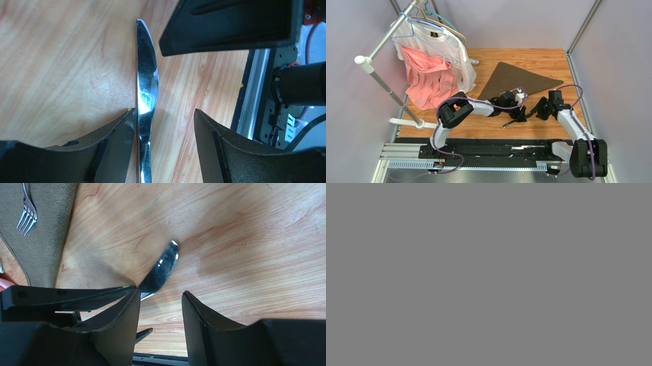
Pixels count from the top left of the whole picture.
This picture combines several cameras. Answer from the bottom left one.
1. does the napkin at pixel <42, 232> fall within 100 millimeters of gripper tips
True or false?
false
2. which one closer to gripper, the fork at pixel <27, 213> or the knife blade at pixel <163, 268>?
knife blade
